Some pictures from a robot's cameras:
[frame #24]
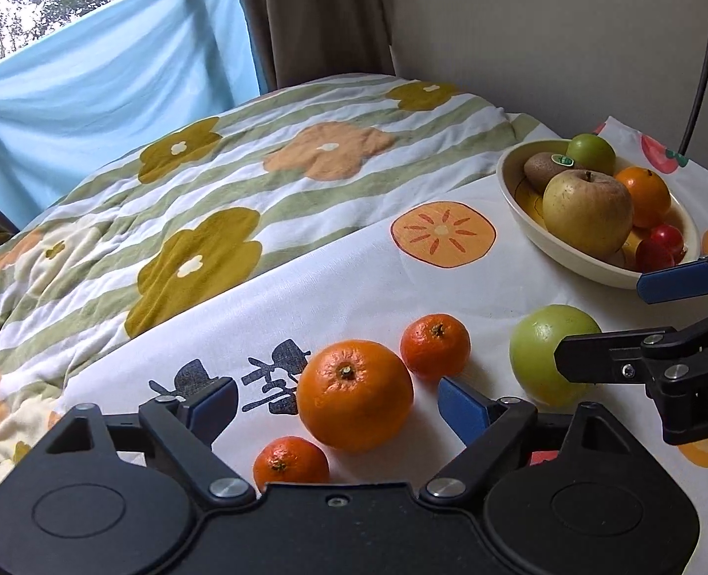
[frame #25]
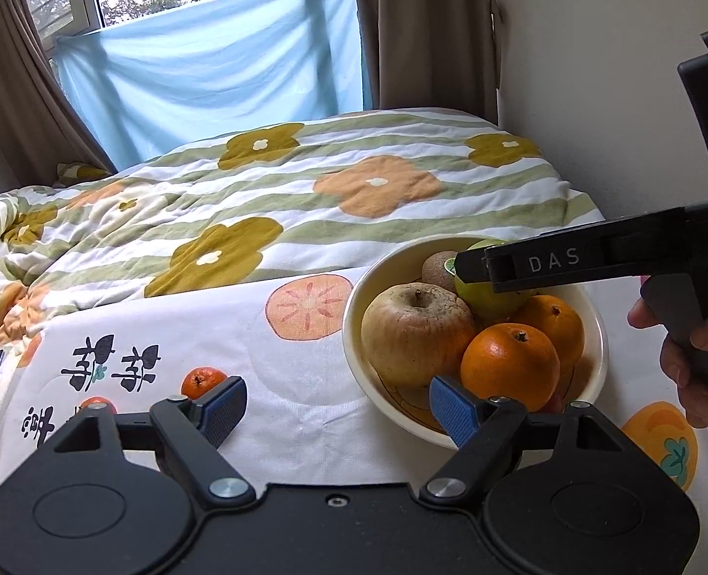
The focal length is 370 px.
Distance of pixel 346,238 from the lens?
692 mm
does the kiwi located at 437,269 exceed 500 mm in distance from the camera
No
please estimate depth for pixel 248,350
296 mm
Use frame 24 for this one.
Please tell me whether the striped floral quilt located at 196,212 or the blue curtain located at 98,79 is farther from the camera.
The blue curtain
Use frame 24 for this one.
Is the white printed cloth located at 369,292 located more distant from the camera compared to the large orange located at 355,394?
Yes
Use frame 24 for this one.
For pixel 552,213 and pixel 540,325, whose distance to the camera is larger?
Pixel 552,213
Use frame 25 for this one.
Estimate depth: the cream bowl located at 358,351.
247 mm
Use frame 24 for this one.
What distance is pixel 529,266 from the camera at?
255 mm
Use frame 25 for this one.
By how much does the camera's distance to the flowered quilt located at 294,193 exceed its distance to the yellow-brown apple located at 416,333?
626 mm
